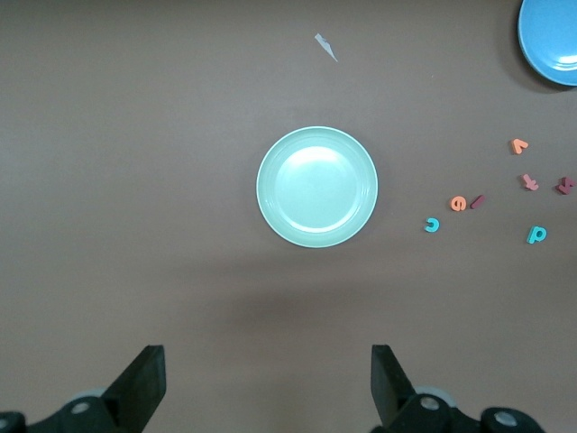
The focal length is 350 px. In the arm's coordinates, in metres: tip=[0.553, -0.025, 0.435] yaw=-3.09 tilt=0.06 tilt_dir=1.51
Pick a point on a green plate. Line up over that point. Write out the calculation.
Green plate: pixel (317, 184)
Going straight down, the gripper lands at: (287, 219)
Error right in the image ~ 0.053 m
Error up in the image ~ 0.057 m
Image right, in the arm's axes = (cos(yaw), sin(yaw)) = (cos(-3.09), sin(-3.09)) = (-0.999, -0.052)
Image up, in the arm's axes = (-sin(yaw), cos(yaw)) = (0.052, -0.999)
Move = error right * image right + error up * image up = 0.053 * (-0.999, -0.052) + 0.057 * (0.052, -0.999) = (-0.050, -0.060) m
New position = tip + move = (0.553, -0.025) + (-0.050, -0.060) = (0.503, -0.085) m
Length of the move = sqrt((-0.050)**2 + (-0.060)**2) = 0.078 m
Lined up to begin with (within 0.02 m)? 0.078 >= 0.02, so no
